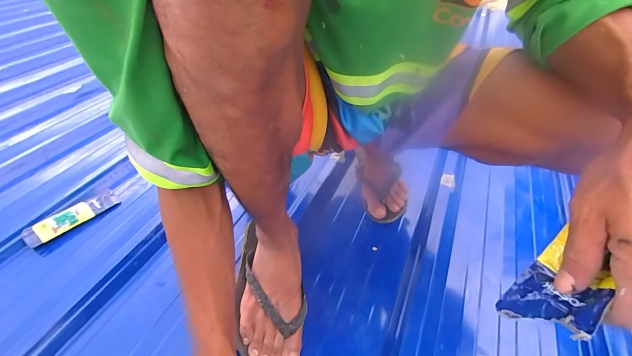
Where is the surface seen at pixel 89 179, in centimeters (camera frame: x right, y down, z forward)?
(-52.8, 0.4, 72.3)

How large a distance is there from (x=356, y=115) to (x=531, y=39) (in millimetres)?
201

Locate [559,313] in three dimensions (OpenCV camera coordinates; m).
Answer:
(0.176, 0.098, 0.224)

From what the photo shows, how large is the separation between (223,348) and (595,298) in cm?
32.9

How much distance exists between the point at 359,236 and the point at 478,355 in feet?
0.86

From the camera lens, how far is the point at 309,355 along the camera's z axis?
0.45 meters

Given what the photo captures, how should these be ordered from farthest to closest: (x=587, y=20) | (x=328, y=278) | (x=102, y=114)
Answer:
(x=102, y=114)
(x=328, y=278)
(x=587, y=20)

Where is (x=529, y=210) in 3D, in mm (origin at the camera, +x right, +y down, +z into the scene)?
(430, 66, 625)

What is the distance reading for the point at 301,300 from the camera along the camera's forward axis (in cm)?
46.5

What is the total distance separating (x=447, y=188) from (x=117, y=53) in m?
0.61

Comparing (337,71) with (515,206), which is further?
(515,206)

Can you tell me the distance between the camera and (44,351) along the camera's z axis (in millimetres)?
454

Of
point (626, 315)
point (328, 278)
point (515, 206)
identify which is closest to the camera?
point (626, 315)

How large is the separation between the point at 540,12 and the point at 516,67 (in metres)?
0.06

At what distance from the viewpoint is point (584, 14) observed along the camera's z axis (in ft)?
0.83

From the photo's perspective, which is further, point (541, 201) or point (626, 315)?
point (541, 201)

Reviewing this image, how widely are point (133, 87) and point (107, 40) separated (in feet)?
0.11

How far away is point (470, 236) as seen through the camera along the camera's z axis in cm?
59.2

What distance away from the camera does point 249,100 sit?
0.645ft

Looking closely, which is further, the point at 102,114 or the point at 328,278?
the point at 102,114

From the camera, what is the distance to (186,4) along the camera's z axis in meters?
0.16

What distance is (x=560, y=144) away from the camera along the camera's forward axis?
29.8cm

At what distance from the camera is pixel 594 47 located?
241mm
